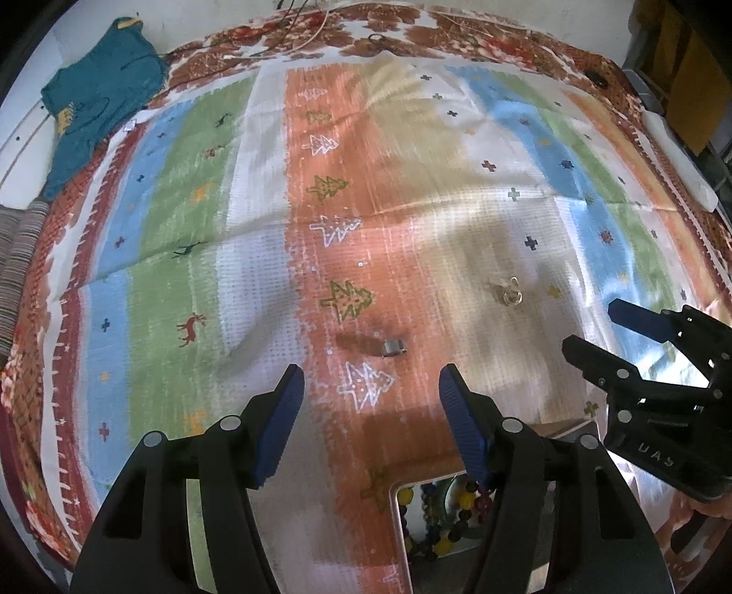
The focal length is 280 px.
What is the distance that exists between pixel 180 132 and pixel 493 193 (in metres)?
0.467

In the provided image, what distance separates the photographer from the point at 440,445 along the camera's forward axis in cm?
18.7

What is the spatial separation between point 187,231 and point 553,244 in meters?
0.384

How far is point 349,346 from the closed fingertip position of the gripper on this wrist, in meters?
0.080

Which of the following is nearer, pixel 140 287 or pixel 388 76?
pixel 140 287

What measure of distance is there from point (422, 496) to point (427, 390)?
8.3 cm

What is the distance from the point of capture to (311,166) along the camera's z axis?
27.8 centimetres

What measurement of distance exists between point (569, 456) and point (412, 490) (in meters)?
0.141

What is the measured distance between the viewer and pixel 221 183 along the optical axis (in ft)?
0.869

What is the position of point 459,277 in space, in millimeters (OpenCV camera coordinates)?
(78, -21, 237)

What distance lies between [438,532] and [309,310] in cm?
20.4

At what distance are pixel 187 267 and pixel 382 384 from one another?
0.657 feet

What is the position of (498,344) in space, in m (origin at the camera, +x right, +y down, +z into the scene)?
(0.107, 0.036, 0.216)

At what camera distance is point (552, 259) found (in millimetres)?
245

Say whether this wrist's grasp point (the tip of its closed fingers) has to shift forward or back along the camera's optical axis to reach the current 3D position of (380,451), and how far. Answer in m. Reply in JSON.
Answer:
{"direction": "forward", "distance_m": 0.053}

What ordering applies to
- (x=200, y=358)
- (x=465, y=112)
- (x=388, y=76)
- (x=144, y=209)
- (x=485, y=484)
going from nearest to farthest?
(x=485, y=484), (x=200, y=358), (x=144, y=209), (x=465, y=112), (x=388, y=76)

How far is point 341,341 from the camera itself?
0.690 feet

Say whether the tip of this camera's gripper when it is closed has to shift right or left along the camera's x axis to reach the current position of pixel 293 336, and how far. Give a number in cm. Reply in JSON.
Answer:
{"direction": "left", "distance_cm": 5.8}

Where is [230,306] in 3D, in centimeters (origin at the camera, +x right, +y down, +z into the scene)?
(-11.5, 0.4, 21.1)

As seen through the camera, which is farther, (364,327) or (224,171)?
(224,171)

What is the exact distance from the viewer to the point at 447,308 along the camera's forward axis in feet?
0.743

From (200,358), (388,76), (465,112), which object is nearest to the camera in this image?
(200,358)

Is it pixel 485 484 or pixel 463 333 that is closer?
pixel 485 484

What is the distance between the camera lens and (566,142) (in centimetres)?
33.5

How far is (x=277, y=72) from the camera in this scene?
367 mm

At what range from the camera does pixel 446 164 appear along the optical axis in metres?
0.283

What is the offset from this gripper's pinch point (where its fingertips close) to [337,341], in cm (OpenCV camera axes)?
(-2.5, -0.4, 7.9)
